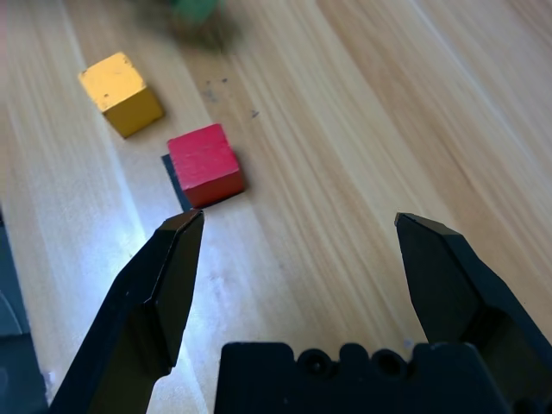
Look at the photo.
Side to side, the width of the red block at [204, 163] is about 1.6 inches.
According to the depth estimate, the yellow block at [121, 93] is 9.6 inches from the camera.
